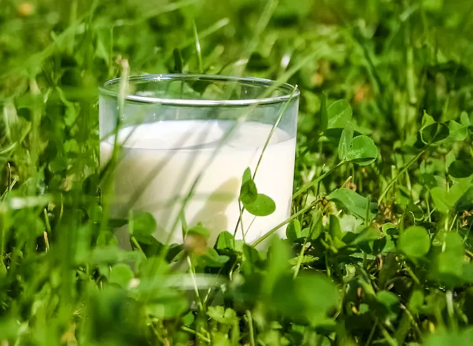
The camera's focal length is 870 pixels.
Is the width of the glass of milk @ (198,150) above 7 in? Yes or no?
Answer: No.
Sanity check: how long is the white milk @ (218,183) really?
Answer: 2.9 in.
